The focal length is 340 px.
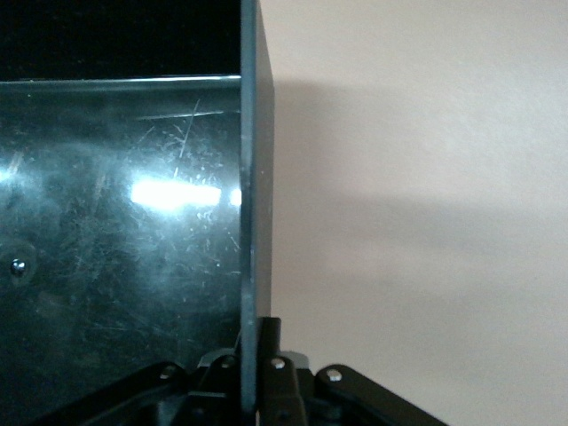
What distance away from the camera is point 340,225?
244 mm

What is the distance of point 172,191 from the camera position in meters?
0.210

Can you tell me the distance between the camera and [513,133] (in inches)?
9.15

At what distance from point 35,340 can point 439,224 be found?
0.282 meters

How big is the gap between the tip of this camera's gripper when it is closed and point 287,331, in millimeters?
100

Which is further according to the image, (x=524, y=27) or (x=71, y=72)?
(x=524, y=27)

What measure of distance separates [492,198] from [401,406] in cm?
19.5

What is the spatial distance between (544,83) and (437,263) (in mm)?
139

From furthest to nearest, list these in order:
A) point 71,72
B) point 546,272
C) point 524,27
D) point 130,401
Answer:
point 546,272
point 524,27
point 71,72
point 130,401

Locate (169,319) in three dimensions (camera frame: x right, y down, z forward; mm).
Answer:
(-73, 66, 213)

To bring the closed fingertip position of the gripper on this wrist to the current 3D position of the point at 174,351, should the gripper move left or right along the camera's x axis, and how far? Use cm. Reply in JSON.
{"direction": "left", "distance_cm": 5.9}

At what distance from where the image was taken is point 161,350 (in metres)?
0.214

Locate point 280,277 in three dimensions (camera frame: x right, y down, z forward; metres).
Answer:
(-0.005, 0.046, 0.251)

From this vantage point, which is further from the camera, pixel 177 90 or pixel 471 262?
pixel 471 262

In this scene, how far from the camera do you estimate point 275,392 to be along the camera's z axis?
0.319 ft

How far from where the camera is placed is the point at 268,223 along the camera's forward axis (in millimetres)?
160

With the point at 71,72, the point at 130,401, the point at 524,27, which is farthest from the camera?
the point at 524,27

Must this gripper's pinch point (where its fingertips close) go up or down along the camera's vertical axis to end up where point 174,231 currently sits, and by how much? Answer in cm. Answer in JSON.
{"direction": "up", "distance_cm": 4.9}

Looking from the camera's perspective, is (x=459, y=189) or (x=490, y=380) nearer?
(x=459, y=189)

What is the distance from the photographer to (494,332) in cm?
26.1

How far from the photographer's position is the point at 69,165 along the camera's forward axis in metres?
0.213

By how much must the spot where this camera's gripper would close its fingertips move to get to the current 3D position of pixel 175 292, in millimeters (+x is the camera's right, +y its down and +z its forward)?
(-58, -11, 49)

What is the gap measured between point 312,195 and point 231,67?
98 millimetres

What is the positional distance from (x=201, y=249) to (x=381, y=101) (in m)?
0.152

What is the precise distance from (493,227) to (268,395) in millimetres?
218

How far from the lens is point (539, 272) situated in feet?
0.825

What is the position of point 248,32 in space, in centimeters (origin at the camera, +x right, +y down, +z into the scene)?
(-1.1, -5.1, 9.6)
